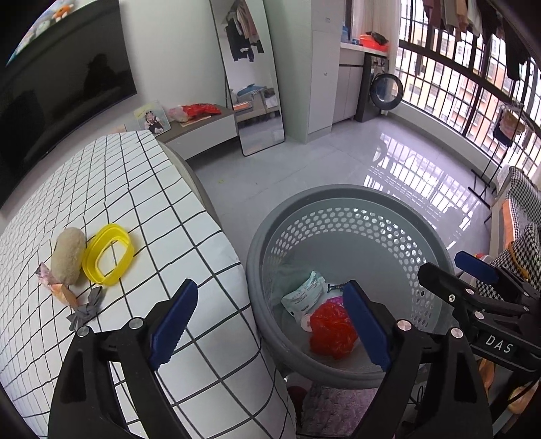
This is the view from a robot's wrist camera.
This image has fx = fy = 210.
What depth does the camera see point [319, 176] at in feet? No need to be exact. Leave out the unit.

5

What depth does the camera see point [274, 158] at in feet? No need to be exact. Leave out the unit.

5

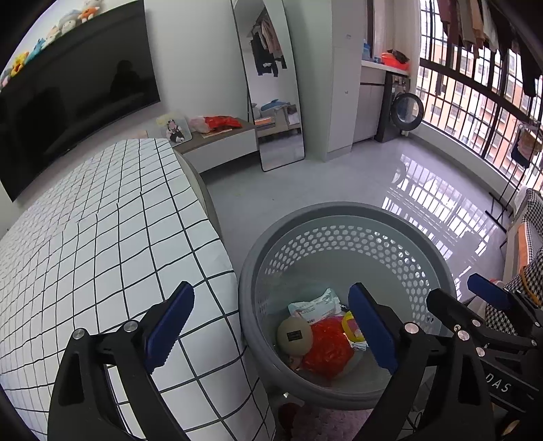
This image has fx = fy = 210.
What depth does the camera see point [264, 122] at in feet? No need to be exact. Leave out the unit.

5

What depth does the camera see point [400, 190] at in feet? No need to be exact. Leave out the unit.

5

